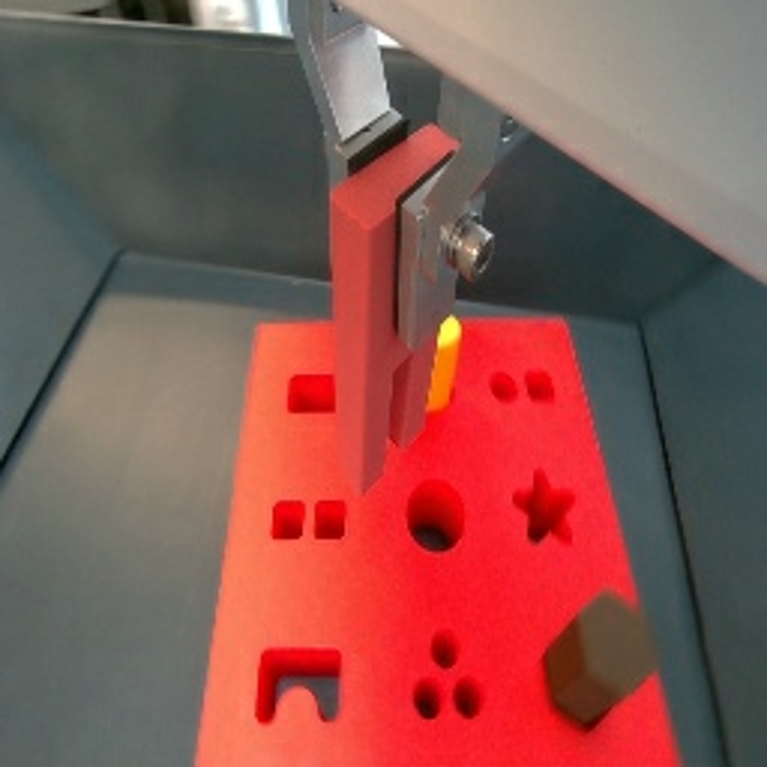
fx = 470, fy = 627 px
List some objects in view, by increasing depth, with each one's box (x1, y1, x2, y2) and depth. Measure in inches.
1. brown hexagonal block: [545, 590, 656, 728], 7.7 in
2. red shape sorting board: [198, 321, 677, 767], 9.8 in
3. yellow peg: [425, 315, 461, 413], 10.9 in

